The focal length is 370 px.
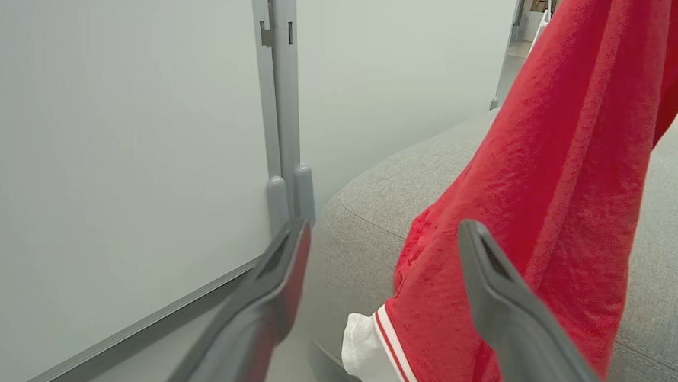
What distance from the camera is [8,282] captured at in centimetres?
49.2

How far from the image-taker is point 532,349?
0.070 m

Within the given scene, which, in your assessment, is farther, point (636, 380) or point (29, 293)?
point (29, 293)

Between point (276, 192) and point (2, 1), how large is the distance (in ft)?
1.495

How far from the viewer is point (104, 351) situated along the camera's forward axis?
66.0cm

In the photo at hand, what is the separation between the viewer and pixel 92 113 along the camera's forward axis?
1.674 feet

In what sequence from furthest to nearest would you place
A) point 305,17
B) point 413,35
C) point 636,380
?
point 413,35, point 305,17, point 636,380

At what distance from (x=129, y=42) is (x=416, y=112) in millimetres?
709

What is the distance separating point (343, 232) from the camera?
1.515ft

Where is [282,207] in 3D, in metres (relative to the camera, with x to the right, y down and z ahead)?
(-0.114, 0.035, 0.778)

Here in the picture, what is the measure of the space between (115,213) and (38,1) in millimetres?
271

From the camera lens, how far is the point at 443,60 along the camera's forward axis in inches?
40.70

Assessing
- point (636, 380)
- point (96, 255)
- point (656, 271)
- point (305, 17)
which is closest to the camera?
point (636, 380)

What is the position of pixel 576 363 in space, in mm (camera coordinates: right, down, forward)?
(47, 34, 64)

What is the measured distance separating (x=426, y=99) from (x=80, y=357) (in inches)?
38.17

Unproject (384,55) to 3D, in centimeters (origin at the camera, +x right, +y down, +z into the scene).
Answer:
(10.5, -30.3, 86.2)

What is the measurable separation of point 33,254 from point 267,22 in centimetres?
48.3

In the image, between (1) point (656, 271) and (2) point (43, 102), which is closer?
(1) point (656, 271)

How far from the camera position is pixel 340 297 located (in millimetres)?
466

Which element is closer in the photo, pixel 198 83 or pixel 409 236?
pixel 409 236

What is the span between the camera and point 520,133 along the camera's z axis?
8.59 inches

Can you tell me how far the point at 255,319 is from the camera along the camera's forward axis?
78 mm

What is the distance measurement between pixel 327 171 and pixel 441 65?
466 mm
